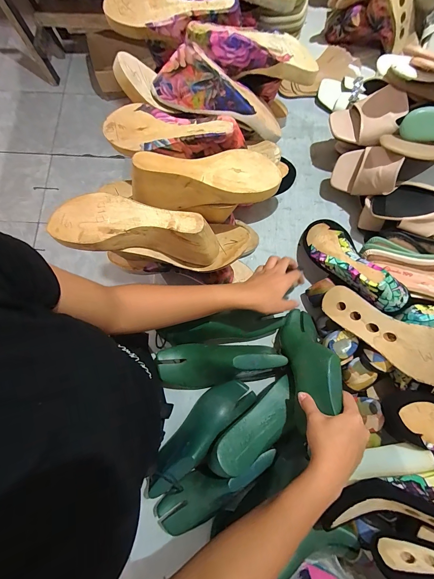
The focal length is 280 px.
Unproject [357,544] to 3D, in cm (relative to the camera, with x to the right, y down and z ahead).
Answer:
(21.2, 38.5, 39.8)

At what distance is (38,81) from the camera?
5.872 feet

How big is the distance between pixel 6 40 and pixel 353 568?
9.751 feet

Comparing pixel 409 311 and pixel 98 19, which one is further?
pixel 98 19

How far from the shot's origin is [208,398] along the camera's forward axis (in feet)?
1.655

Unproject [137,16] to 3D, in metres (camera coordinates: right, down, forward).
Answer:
(-0.131, -0.456, 0.477)

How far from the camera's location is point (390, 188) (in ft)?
1.702

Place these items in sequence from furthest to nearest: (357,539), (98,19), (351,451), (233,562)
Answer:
(98,19)
(357,539)
(351,451)
(233,562)

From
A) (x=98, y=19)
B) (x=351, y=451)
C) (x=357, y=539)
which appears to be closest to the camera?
(x=351, y=451)

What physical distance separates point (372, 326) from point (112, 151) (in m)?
1.646

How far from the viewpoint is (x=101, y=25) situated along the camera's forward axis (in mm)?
1560

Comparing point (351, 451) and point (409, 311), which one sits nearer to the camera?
point (351, 451)

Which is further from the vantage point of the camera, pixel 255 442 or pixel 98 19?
pixel 98 19

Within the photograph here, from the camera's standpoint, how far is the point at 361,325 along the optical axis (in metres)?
0.465

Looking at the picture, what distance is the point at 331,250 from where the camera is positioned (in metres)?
0.519

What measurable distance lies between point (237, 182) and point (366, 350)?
36.5cm

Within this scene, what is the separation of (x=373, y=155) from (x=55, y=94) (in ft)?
6.498

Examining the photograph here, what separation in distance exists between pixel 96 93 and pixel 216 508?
6.818ft

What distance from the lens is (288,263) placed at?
488mm

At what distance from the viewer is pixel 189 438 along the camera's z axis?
453 millimetres

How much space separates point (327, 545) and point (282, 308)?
367 millimetres

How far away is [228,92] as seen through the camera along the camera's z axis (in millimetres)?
440

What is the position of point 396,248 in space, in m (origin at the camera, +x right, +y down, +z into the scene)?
(0.349, -0.079, 0.525)
